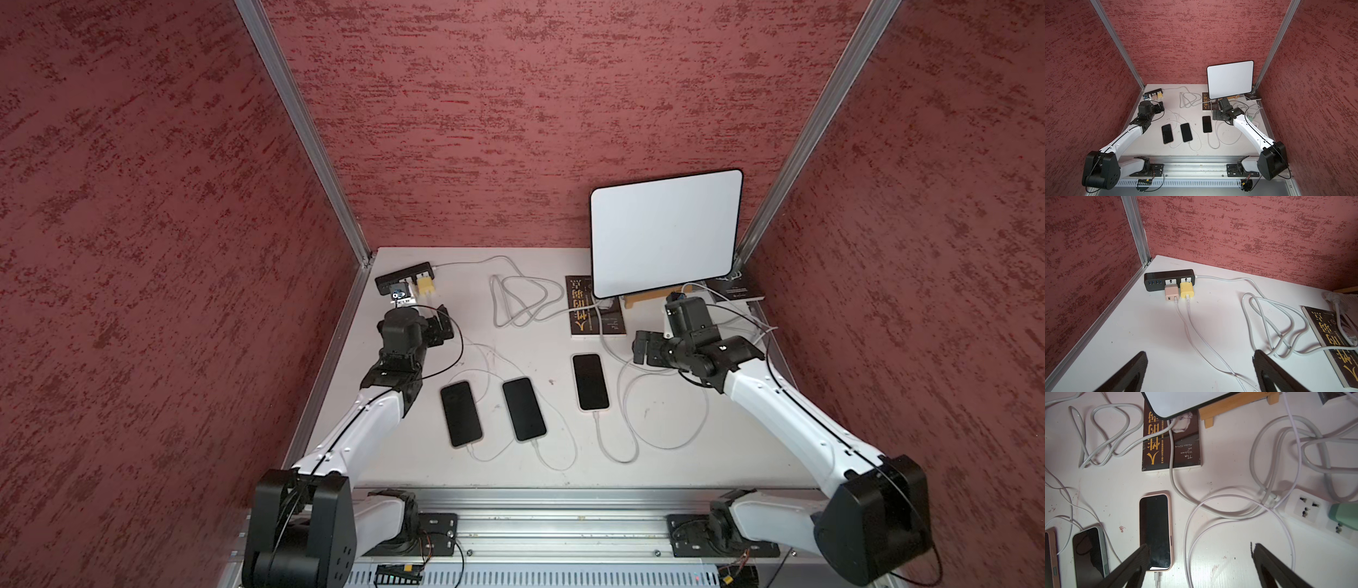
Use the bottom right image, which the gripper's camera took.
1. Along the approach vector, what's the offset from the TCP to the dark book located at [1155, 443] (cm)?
roughly 22.9 cm
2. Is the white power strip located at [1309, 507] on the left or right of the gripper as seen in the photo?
right
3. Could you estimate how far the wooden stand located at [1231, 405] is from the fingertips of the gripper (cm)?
roughly 24.6 cm
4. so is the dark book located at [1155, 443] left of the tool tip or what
yes
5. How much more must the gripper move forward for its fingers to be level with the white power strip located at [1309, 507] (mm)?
roughly 90 mm
